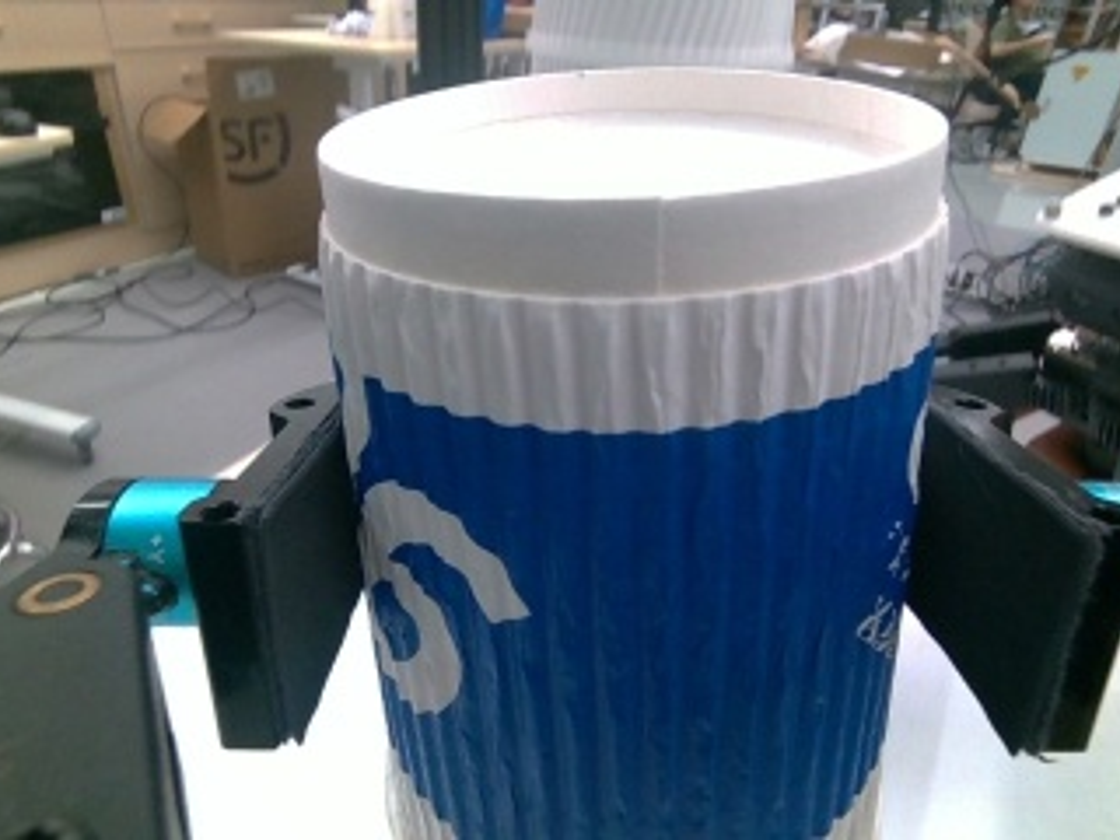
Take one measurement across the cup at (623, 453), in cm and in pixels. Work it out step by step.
Actual size ~ 5.7 cm
Endpoints: (348, 453), (918, 453)
Size in the image = 918 - 348 = 570 px
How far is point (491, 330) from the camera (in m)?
0.06
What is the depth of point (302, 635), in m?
0.08
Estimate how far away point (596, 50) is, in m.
0.19
